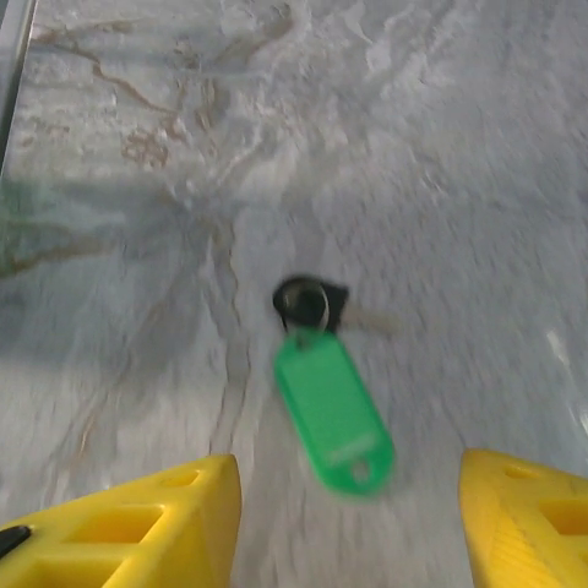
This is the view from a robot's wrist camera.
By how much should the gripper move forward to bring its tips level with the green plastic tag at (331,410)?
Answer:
4cm ahead.
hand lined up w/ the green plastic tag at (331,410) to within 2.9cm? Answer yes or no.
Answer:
Yes.
